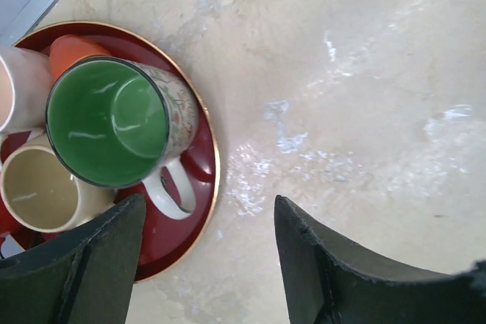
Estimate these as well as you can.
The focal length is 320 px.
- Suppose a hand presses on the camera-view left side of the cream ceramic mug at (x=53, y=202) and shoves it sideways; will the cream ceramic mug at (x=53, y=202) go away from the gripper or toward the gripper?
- toward the gripper
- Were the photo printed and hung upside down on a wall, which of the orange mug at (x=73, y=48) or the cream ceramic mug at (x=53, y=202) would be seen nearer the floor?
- the orange mug
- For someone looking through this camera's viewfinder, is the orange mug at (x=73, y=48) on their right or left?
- left
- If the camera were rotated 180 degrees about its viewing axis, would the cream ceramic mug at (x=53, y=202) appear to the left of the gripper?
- no
